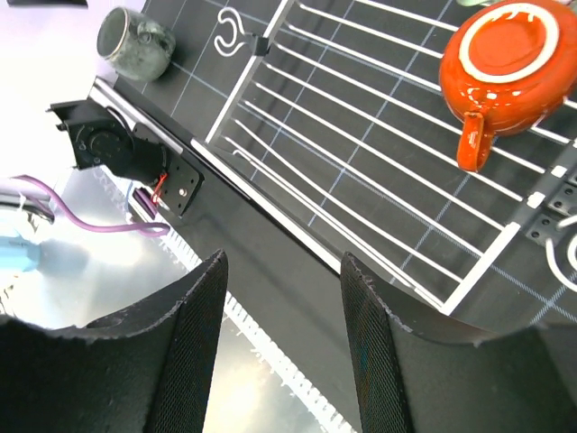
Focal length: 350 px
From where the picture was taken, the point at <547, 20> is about 19.9 centimetres away.
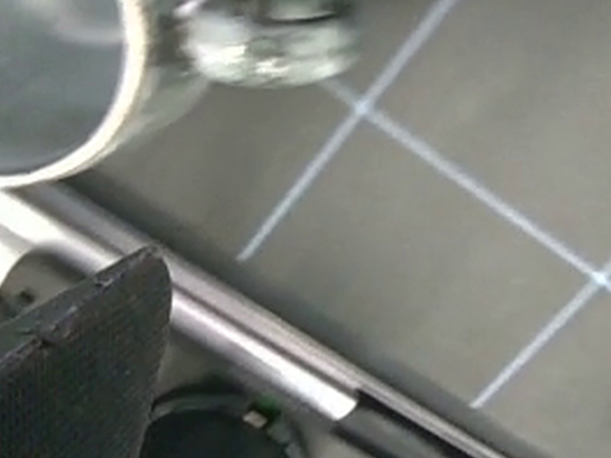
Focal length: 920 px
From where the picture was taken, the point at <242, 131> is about 31.1 centimetres away.
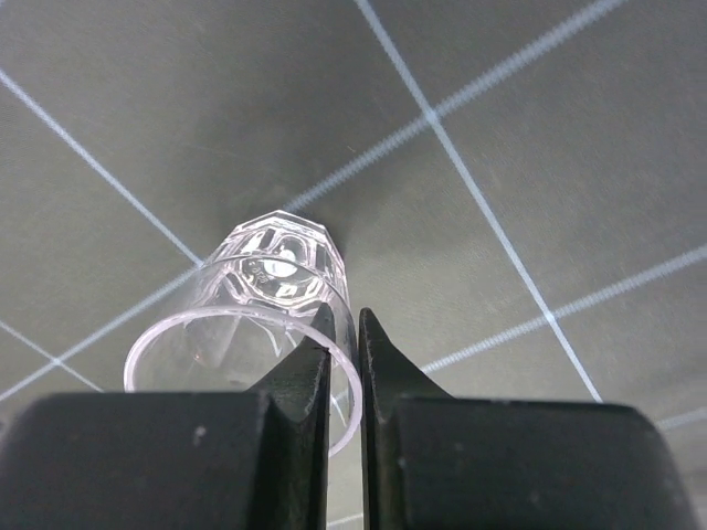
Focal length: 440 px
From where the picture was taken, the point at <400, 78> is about 13.7 centimetres away.
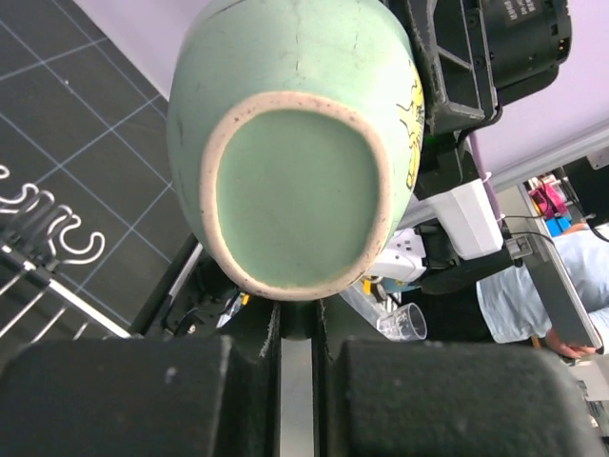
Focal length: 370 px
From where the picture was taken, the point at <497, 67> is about 23.1 centimetres away.
